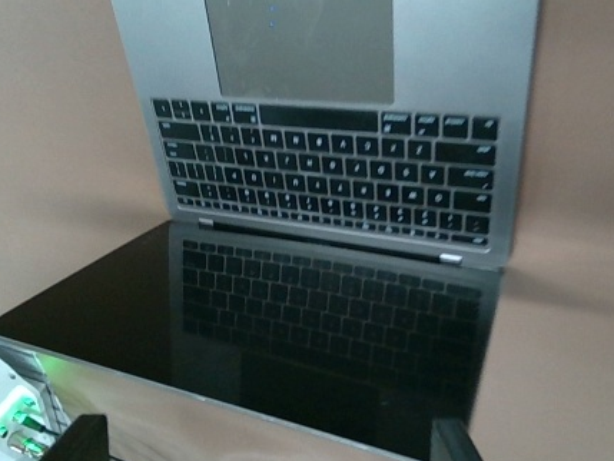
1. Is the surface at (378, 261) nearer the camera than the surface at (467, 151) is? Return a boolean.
false
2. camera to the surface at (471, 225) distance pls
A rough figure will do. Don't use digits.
forty centimetres
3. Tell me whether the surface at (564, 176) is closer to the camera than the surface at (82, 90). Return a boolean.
true
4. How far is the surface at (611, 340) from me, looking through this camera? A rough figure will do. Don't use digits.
forty-one centimetres
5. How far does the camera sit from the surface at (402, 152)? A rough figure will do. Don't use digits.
thirty-nine centimetres
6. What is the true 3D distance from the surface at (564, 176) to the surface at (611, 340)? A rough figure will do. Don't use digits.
fourteen centimetres
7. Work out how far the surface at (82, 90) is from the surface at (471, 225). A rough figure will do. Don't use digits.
thirty-five centimetres
